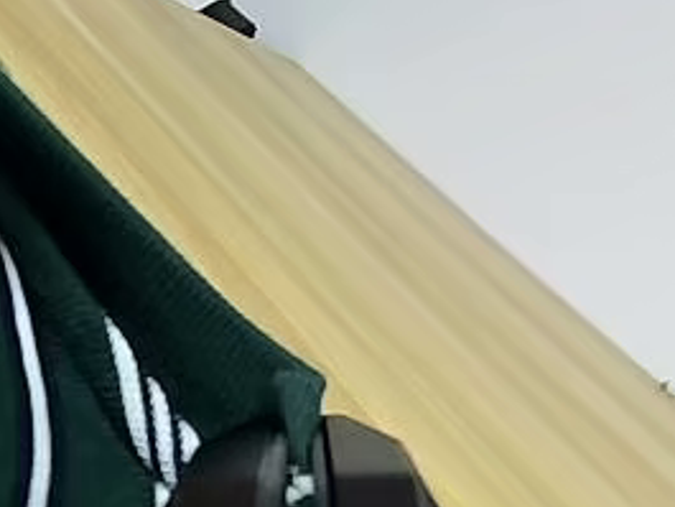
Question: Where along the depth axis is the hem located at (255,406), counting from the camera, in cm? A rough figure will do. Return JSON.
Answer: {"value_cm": 10}

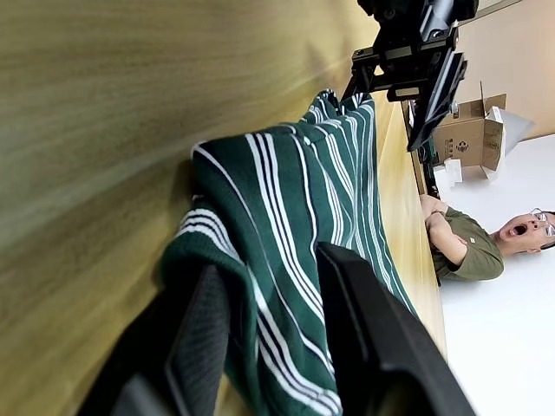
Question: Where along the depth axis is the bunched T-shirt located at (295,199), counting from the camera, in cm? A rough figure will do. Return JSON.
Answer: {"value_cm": 13}

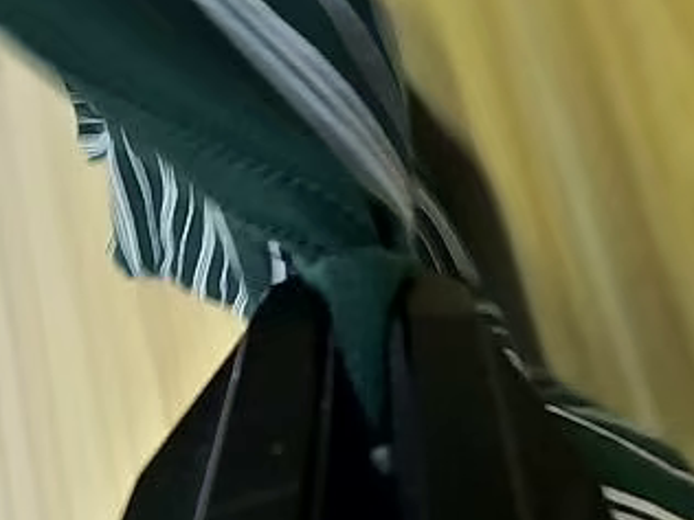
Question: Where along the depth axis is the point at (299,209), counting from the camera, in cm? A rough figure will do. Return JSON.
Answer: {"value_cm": 9}

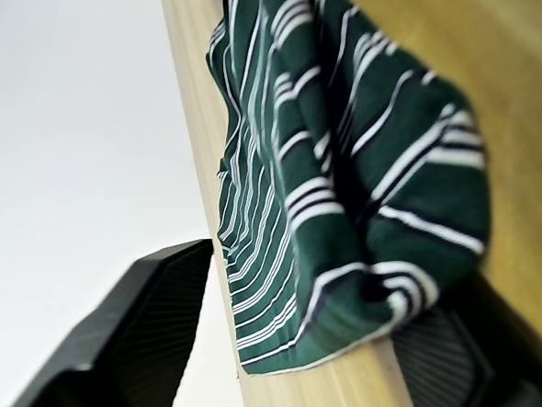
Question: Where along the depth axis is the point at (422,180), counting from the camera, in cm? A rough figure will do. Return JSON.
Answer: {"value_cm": 7}

